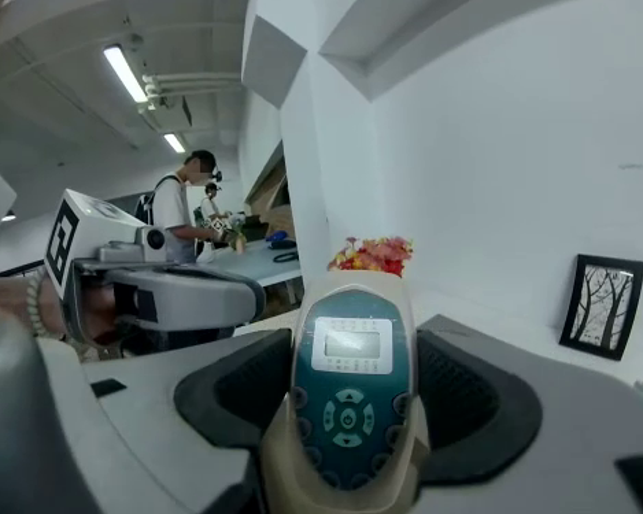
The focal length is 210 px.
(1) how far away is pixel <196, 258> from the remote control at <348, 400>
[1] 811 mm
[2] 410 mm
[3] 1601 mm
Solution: [3]
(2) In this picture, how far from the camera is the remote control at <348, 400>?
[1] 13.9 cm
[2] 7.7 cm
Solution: [2]
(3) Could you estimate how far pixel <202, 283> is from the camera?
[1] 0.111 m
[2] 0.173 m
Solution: [1]
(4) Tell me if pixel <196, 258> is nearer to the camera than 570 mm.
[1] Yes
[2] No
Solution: [2]
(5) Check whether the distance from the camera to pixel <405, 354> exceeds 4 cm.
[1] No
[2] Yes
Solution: [2]
